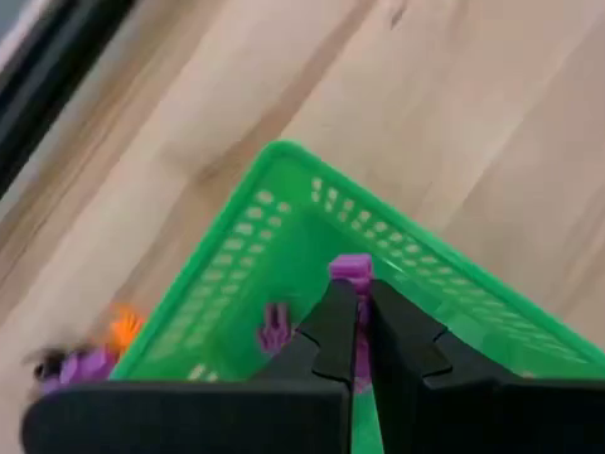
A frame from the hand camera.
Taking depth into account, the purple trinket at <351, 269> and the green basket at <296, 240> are 8.5 cm apart.
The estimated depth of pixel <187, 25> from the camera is 19.3 cm.
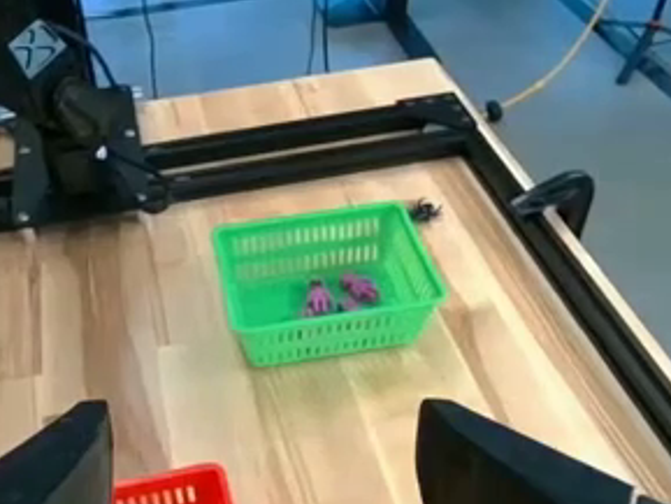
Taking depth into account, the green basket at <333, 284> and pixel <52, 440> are 54.3 cm apart.
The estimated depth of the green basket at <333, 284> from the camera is 62.6 cm.
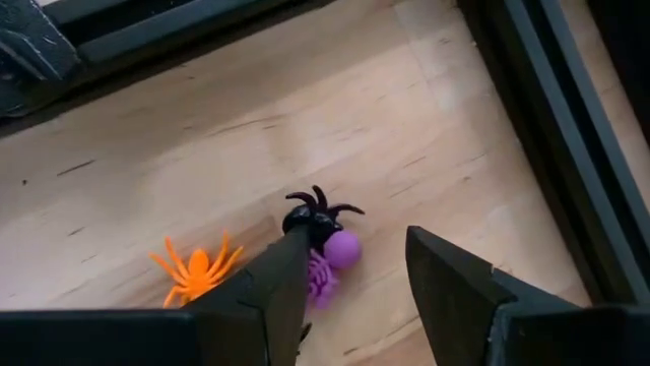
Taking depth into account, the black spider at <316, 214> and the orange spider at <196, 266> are 4.3 cm apart.
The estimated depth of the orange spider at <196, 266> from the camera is 10.7 cm.
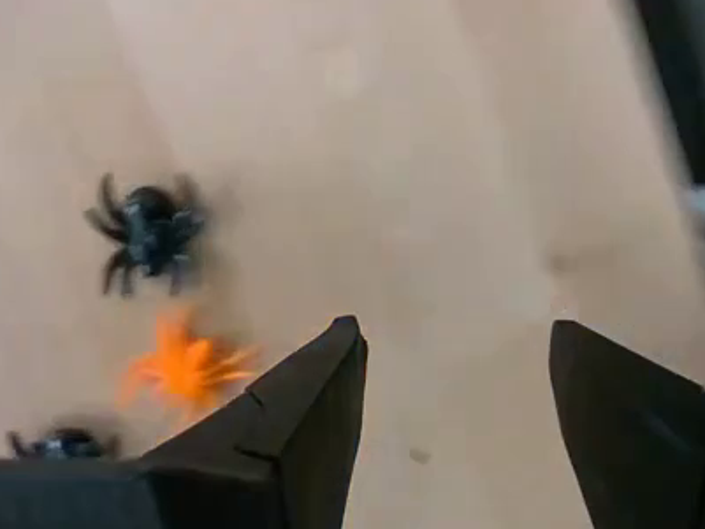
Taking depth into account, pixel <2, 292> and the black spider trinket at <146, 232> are 3.8 cm apart.
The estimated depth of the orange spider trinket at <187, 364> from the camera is 15.8 cm.
